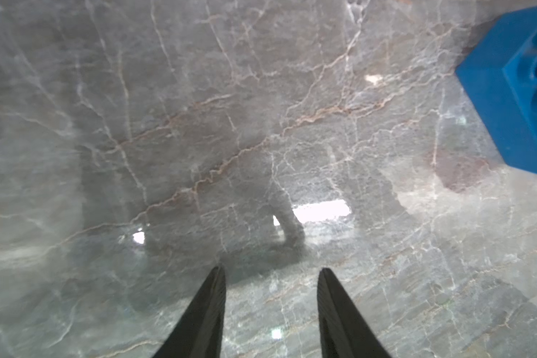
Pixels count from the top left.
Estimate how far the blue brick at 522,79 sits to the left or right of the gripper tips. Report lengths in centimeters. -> 9.5 centimetres right
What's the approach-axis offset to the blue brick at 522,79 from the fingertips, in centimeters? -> 2.9 centimetres
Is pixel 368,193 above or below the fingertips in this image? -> above
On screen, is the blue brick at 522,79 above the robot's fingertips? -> yes
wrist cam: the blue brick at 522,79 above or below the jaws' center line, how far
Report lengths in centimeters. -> 6.8 centimetres up
